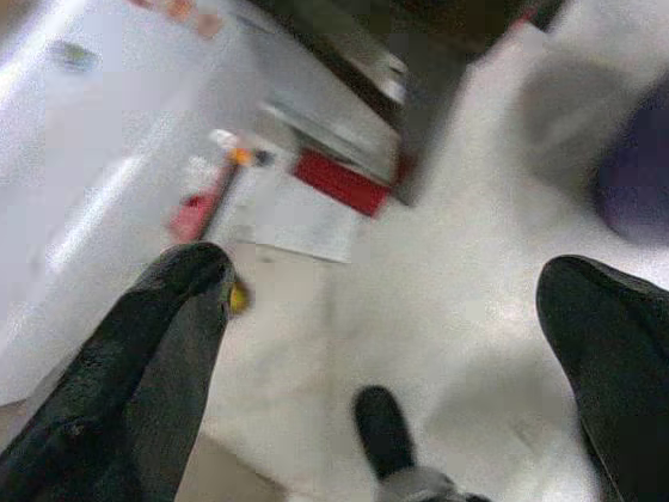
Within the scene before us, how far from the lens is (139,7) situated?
298mm

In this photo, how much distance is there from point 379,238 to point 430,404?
24.5 cm

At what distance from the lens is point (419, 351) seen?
68.6cm

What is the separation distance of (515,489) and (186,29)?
67.0 cm

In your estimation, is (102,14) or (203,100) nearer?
(102,14)

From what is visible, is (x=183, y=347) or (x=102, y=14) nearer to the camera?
(x=183, y=347)

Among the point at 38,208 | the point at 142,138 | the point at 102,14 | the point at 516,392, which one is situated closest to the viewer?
the point at 102,14

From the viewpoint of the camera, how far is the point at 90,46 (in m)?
0.280

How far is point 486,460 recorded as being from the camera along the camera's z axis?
0.663m

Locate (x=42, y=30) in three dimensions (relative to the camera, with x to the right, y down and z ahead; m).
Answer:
(-0.146, -0.111, 0.248)

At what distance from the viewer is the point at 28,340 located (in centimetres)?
40.9

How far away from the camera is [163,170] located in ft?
1.474

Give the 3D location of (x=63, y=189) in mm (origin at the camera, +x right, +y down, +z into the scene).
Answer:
(-184, -42, 338)

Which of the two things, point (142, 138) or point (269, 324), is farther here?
point (269, 324)

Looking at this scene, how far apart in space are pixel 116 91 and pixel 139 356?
0.308m

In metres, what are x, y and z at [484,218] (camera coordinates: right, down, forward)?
(0.220, -0.048, 0.706)

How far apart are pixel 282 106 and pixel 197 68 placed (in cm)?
23.3

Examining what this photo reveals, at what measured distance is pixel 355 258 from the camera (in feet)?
2.328

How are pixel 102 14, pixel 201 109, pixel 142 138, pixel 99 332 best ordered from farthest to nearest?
pixel 201 109
pixel 142 138
pixel 102 14
pixel 99 332

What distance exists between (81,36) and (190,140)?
19.5cm

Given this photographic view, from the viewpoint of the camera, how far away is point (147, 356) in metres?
0.065

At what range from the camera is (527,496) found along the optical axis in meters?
0.652

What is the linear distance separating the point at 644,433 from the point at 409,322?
0.632 metres
